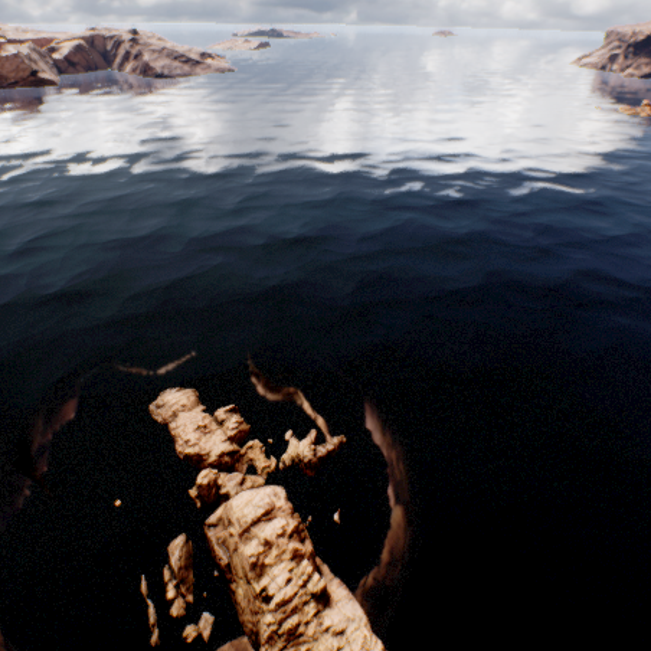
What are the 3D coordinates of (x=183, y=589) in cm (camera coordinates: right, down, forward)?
(-502, 923, 1655)

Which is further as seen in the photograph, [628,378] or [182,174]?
[182,174]

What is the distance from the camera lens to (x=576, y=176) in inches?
2316

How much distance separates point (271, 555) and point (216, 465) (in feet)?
19.0

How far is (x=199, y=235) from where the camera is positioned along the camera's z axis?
39.8m

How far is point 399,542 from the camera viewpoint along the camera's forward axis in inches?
754

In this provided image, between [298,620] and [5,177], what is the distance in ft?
186

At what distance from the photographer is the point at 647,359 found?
29885 mm

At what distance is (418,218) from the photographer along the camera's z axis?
45.7 metres

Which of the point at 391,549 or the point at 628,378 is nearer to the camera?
the point at 391,549

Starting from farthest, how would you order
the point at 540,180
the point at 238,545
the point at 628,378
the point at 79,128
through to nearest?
1. the point at 79,128
2. the point at 540,180
3. the point at 628,378
4. the point at 238,545

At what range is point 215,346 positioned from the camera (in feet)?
91.1

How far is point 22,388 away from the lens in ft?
77.6

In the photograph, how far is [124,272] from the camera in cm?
3390

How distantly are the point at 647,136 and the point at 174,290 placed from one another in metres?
82.4

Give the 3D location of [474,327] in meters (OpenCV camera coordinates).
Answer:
(9.54, 0.04, 31.25)

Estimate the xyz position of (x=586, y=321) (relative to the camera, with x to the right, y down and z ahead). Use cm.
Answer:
(1716, -37, 3275)

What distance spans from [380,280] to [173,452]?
20.3 metres

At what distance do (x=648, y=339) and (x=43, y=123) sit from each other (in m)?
86.6

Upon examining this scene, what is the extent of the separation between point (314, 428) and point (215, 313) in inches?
454

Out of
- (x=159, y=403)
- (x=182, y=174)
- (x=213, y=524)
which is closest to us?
(x=213, y=524)

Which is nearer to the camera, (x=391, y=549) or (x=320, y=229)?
(x=391, y=549)

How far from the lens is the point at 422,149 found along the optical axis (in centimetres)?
6663
